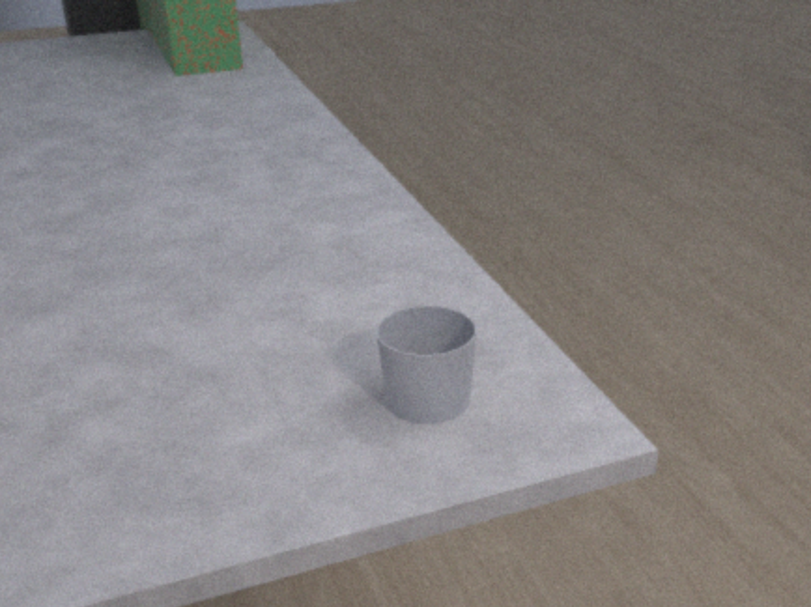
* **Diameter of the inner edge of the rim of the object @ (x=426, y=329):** 0.090 m
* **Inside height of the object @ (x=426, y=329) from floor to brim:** 0.074 m
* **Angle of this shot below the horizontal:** 28 degrees
